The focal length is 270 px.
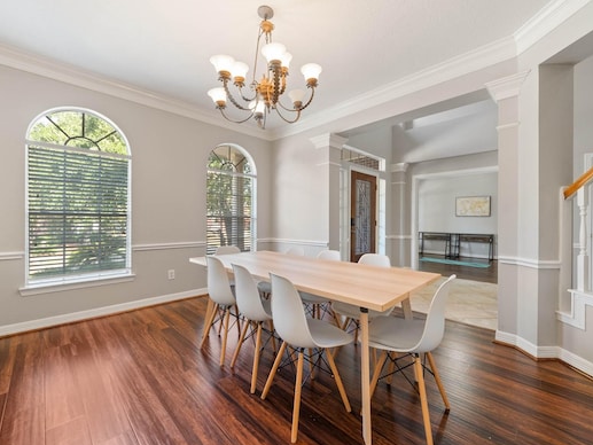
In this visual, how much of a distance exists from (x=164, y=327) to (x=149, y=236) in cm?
128

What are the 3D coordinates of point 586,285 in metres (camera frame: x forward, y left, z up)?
(1.93, -2.22, -0.48)

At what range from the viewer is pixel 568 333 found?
6.50 ft

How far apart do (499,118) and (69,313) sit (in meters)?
4.82

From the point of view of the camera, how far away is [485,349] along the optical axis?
2.25m

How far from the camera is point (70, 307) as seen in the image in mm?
3095

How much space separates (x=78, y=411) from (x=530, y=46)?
4180mm

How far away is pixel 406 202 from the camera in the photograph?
5.75 m

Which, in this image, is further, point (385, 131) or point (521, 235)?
point (385, 131)

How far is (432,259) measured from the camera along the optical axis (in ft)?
25.9

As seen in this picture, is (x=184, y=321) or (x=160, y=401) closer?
(x=160, y=401)

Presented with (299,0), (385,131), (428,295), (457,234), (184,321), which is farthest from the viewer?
(457,234)

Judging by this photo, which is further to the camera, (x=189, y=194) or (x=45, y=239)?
(x=189, y=194)

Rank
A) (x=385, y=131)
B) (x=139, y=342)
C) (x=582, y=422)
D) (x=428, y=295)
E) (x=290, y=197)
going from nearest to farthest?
1. (x=582, y=422)
2. (x=139, y=342)
3. (x=428, y=295)
4. (x=290, y=197)
5. (x=385, y=131)

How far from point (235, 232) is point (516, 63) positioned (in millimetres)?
4035

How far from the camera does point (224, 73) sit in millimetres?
1912

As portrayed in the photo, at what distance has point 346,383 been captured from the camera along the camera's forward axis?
72.7 inches

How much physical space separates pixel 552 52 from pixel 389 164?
3.73 meters

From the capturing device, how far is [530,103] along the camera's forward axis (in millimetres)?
2158

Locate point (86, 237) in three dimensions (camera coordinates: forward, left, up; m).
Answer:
(3.24, 2.38, -0.18)

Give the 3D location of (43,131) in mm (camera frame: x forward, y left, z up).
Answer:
(3005, 2638, 953)

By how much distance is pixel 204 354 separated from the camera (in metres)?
2.31

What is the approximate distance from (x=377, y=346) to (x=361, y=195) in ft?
13.8
